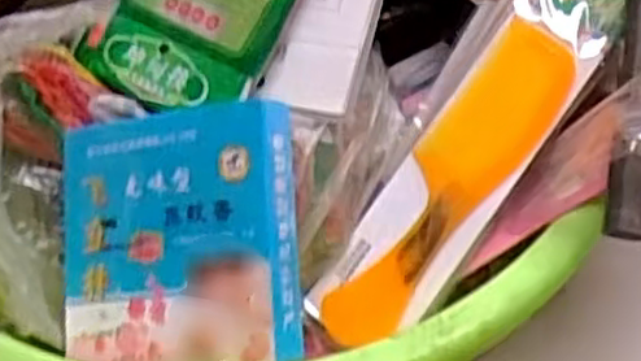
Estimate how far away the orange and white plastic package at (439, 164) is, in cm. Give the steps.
Edges: (557, 37), (332, 342)
Real size: about 21.8 cm
Size in pixels = sqrt((557 - 332)^2 + (342 - 37)^2) = 379 px
Focal length: about 890 px
Distance = focal length * real size / size in pixels = 890 * 21.8 / 379 = 51.2 cm
